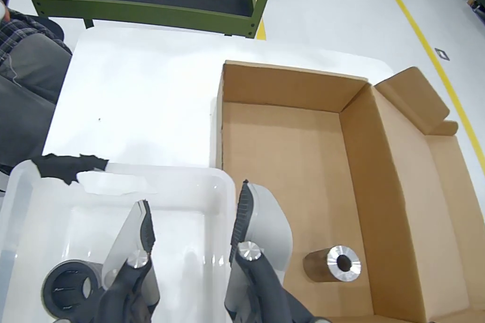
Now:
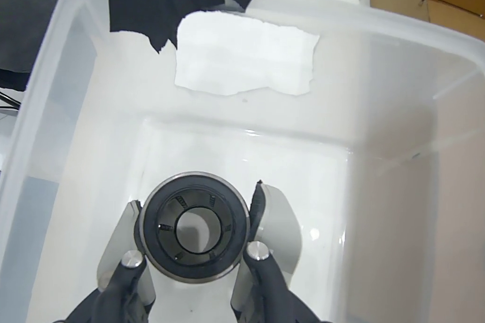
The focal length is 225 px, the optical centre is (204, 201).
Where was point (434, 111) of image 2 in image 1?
[219, 197]
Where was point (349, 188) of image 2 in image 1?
[206, 237]
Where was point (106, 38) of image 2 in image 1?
[39, 180]
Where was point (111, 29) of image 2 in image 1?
[41, 177]
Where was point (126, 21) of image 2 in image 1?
[49, 174]
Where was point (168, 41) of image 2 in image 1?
[73, 181]
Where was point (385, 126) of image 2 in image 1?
[211, 201]
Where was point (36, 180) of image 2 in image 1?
[3, 265]
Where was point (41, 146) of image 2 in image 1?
[5, 248]
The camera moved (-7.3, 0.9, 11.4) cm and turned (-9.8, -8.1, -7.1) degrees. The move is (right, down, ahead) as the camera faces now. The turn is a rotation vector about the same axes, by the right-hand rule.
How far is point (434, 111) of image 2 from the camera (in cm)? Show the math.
In image 1: (219, 197)
Lens distortion: too large to triangulate
Depth ≈ 10.8 cm
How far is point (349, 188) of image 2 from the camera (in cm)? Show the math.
In image 1: (206, 237)
Lens distortion: small
With the camera's turn undone = (206, 237) rotated by (9.8, 8.1, 7.1) degrees = (236, 200)
Disparity in x = 236 − 349 = -113 px
Pixels from centre = 236 − 204 = 32 px
Depth = (focal length × move right − pixels from centre × move ahead) / disparity = (225 × (-7.3) − 32 × 11.4) / (-113) = (-1642.5 − 364.8) / (-113) = -2007.3 / (-113) = 17.8 cm
